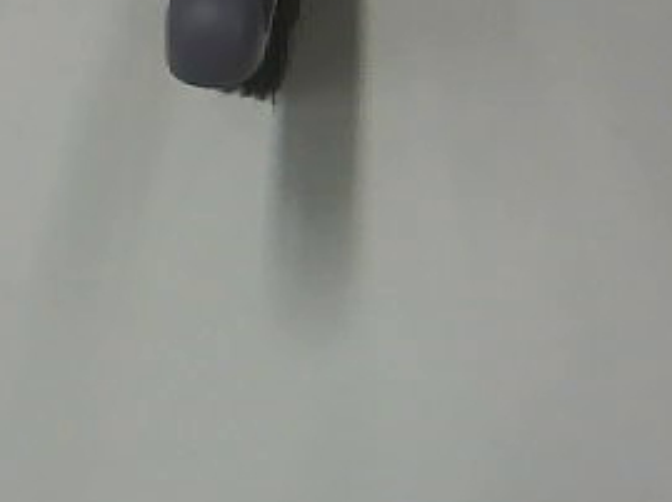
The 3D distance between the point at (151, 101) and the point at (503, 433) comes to nineteen centimetres.
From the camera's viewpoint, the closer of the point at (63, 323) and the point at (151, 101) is the point at (63, 323).
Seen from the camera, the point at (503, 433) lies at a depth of forty centimetres.
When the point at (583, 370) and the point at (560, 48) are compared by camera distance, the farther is the point at (560, 48).
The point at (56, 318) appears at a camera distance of forty-one centimetres.
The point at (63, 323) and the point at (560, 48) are twenty-four centimetres apart.
